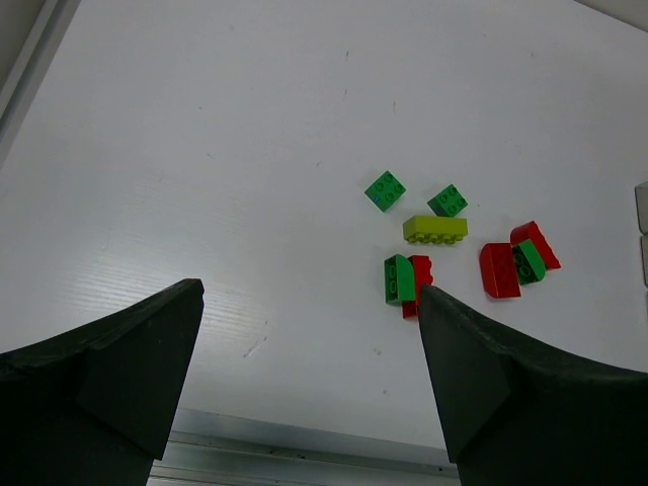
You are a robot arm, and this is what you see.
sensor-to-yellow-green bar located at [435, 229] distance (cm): 42.7
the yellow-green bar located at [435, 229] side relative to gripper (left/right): right
